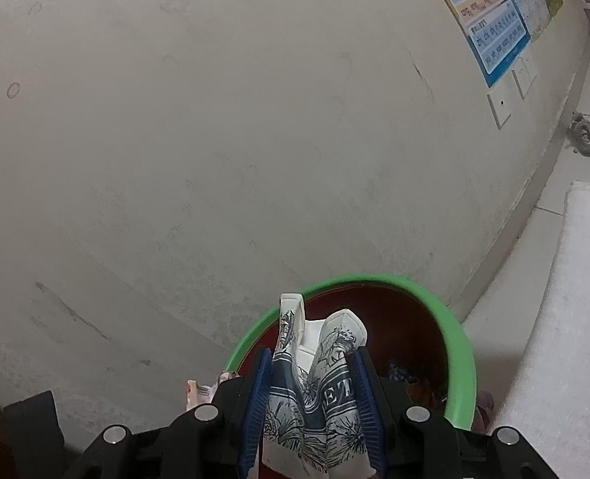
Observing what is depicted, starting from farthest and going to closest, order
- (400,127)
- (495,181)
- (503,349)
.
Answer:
(495,181), (503,349), (400,127)

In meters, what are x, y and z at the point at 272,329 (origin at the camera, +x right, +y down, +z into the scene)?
(-0.025, 0.096, 0.319)

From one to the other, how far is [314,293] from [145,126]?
10.28 inches

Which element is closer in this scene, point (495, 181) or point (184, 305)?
point (184, 305)

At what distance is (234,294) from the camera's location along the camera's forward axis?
1.284 ft

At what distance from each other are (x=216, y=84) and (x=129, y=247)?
0.210 m

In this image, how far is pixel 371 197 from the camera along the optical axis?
44.6cm

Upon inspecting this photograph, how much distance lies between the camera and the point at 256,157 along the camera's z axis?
36.0cm

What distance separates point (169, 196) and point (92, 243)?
10.7cm

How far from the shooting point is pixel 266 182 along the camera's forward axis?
14.69 inches

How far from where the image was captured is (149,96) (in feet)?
0.941

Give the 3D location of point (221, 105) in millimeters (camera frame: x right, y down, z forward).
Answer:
(-85, -157, 324)

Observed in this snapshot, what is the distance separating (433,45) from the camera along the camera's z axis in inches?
16.66

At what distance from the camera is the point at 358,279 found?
0.921 feet

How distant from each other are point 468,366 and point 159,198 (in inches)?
13.14

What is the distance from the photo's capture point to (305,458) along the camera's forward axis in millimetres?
94

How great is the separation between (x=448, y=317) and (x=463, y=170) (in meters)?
0.447

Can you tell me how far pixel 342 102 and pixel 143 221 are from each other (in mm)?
294

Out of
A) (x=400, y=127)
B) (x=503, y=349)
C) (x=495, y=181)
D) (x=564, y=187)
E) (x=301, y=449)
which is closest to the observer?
(x=301, y=449)

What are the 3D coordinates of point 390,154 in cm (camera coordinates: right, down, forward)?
(14.3, -13.3, 44.1)

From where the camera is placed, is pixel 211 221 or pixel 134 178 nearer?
pixel 134 178

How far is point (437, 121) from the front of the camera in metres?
0.466

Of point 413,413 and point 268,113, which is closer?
point 413,413
